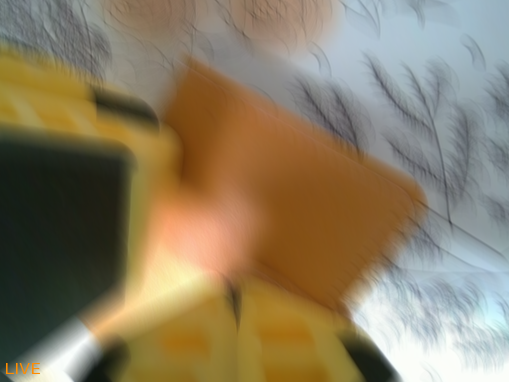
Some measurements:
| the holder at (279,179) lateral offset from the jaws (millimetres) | right 12 |
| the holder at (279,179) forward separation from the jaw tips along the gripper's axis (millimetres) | 13 |
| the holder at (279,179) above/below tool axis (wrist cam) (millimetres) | up 30 |
